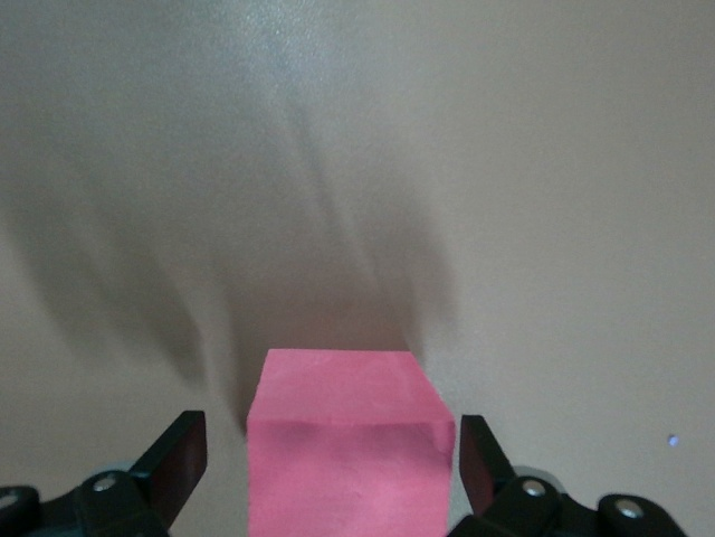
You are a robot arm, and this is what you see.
[request] What's the depth of the spot at pixel (x=44, y=490) in this frame in millimetres? Answer in a sentence.
[reply] From the look of it, the spot at pixel (x=44, y=490) is 177 millimetres from the camera.
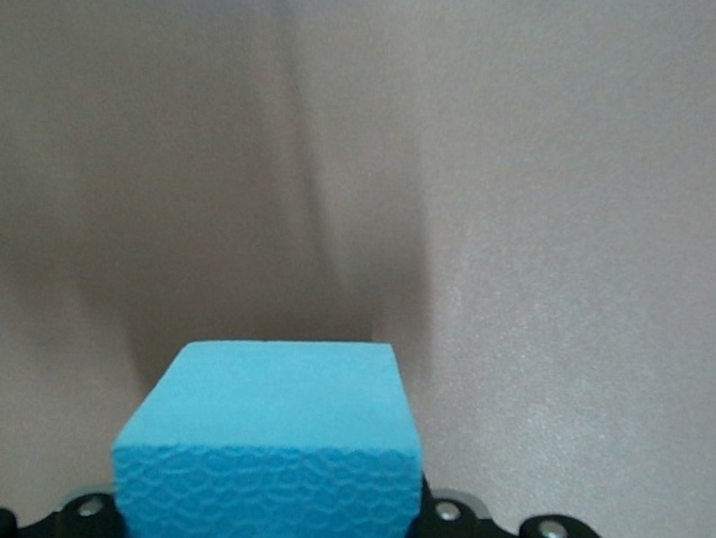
[request] What's the depth of the spot at pixel (x=422, y=334) in this frame in millimetres? Answer in a sentence.
[reply] From the look of it, the spot at pixel (x=422, y=334) is 175 millimetres from the camera.
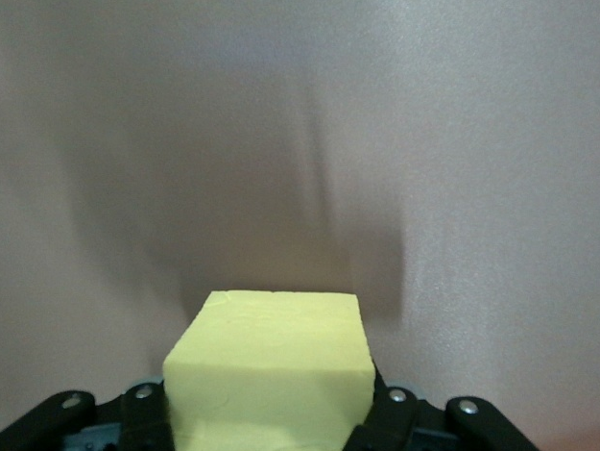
[request] What's the depth of the spot at pixel (x=205, y=433) in this frame in millimetres? Answer in a sentence.
[reply] From the look of it, the spot at pixel (x=205, y=433) is 115 millimetres from the camera.
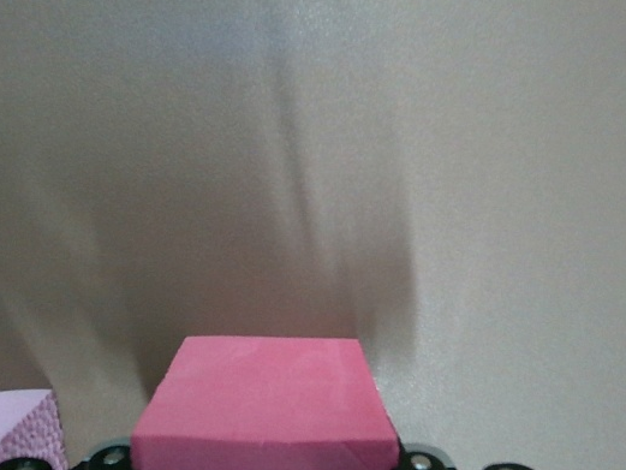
[request] What's the depth of the spot at pixel (x=357, y=333) in this frame in millimetres? Answer in a sentence.
[reply] From the look of it, the spot at pixel (x=357, y=333) is 160 millimetres from the camera.
